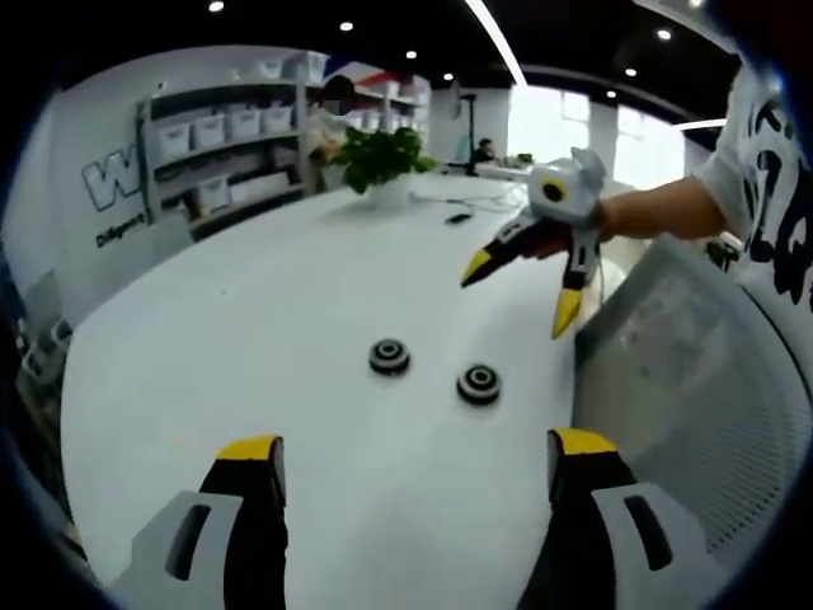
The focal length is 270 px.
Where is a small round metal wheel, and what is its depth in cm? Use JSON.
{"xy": [388, 355], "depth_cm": 27.6}
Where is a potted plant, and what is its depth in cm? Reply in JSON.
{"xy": [379, 159], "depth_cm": 75.6}
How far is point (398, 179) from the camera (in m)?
0.829
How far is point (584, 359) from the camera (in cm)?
31.3
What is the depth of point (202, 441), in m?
0.188
